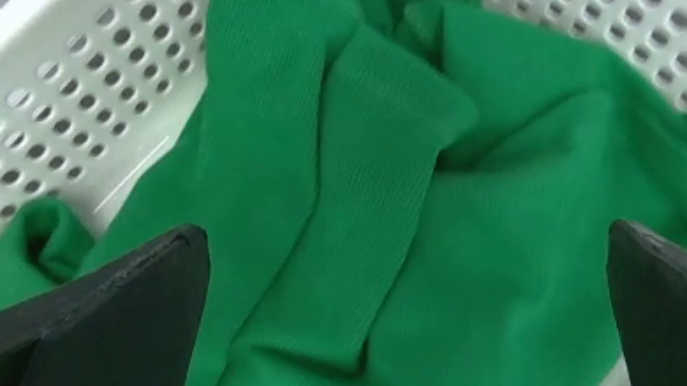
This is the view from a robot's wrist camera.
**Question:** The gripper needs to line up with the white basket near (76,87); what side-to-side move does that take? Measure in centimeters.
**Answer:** 11.0 cm to the left

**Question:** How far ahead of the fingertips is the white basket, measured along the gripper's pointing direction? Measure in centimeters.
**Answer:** 8.1 cm

